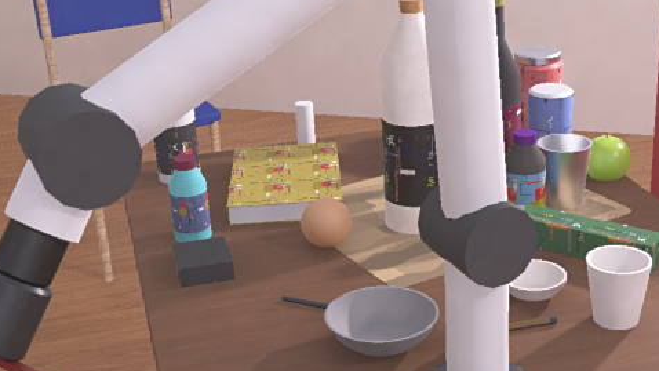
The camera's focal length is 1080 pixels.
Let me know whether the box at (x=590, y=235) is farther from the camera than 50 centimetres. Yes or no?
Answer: yes
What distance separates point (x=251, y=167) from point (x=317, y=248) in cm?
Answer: about 26 centimetres
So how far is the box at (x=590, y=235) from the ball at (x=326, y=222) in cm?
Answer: about 34 centimetres
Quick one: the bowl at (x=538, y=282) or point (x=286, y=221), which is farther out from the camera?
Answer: point (x=286, y=221)
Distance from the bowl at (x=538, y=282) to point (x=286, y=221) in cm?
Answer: about 39 centimetres
